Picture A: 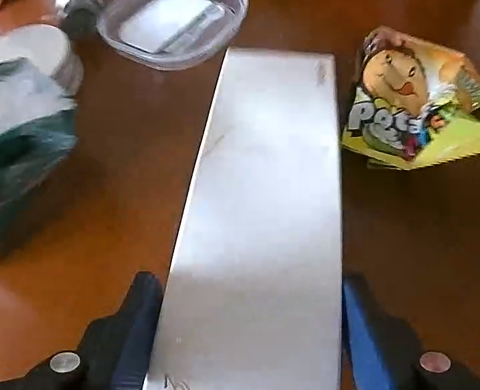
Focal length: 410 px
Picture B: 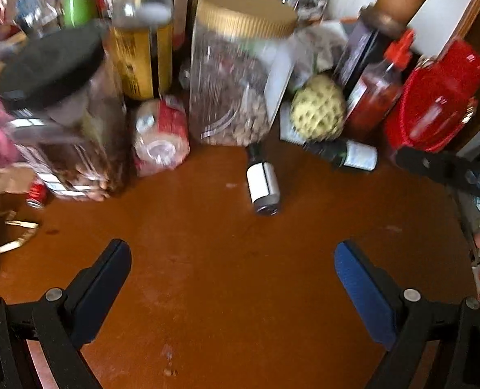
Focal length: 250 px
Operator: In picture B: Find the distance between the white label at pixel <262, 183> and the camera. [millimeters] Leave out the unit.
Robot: 235
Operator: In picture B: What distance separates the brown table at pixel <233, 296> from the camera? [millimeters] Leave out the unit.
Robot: 200
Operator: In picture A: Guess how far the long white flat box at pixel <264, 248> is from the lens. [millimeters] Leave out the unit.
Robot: 116
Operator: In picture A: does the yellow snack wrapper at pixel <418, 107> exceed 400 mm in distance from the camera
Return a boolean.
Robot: False
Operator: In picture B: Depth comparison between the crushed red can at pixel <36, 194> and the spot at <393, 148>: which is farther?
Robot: spot at <393, 148>
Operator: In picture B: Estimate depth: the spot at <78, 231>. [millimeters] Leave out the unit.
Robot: 197
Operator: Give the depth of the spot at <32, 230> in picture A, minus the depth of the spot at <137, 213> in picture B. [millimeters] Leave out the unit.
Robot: -60
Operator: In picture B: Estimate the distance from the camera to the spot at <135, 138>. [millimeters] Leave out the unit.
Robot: 214
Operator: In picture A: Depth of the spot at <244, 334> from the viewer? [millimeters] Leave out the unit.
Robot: 100
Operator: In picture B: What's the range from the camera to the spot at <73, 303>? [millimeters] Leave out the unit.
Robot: 63
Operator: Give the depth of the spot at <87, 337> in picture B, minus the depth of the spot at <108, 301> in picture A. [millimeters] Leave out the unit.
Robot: -77
